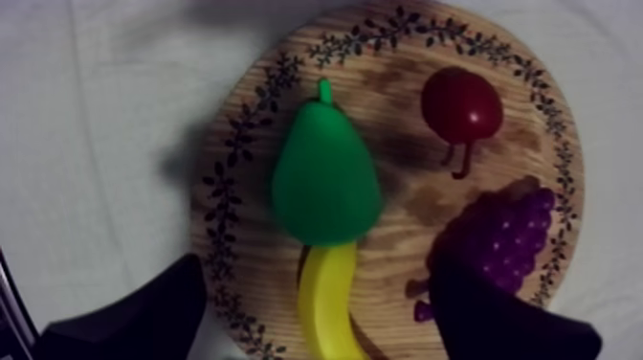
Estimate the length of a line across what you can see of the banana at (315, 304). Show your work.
True span ≈ 3.3 cm
Endpoints: (296, 307), (349, 301)
Apparent span = √((349 − 296)² + (307 − 301)²) = 53 px
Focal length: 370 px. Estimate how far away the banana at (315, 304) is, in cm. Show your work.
Depth = focal length × true span ÷ apparent span = 370 × 3.3 ÷ 53 = 23.0 cm
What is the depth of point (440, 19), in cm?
22.3
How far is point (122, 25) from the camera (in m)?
0.20
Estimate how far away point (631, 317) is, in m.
0.34
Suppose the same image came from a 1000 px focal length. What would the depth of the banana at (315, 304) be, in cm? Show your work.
Depth = focal length × true span ÷ apparent span = 1000 × 3.3 ÷ 53 = 62.3 cm
